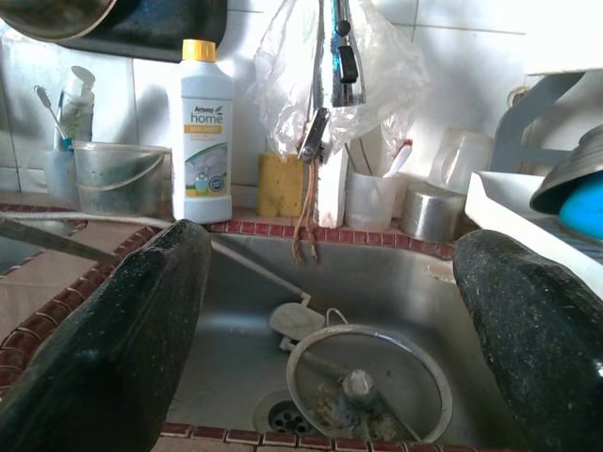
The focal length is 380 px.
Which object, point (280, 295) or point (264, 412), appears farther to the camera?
point (280, 295)

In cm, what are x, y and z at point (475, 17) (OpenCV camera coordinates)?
(23.5, -27.1, 50.5)

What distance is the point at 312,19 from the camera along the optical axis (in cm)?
44.0

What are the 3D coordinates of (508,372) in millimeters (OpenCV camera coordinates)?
(42, 31, 77)

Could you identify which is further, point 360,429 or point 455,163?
point 455,163

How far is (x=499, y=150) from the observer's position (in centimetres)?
49.3

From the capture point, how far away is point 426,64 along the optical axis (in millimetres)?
521

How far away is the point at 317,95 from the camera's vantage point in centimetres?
36.4

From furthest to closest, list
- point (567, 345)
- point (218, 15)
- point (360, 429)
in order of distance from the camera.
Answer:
point (218, 15) → point (360, 429) → point (567, 345)

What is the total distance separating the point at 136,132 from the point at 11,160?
20.3 centimetres

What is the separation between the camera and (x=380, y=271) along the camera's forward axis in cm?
52.0

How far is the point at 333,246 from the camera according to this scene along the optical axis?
514mm

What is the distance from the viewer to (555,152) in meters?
0.51

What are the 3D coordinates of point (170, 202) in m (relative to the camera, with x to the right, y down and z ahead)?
(-0.176, -0.022, 0.511)

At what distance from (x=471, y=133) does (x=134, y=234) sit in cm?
45.1

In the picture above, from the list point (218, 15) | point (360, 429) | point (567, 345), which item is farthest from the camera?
point (218, 15)

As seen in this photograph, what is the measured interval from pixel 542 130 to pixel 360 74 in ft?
1.09

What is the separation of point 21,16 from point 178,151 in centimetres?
24.8

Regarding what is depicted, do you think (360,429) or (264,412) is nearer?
(360,429)

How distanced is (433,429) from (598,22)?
38.0 cm

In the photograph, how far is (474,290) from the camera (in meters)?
0.09

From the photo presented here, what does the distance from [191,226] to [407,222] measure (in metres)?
0.47

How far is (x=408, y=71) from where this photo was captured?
1.310ft
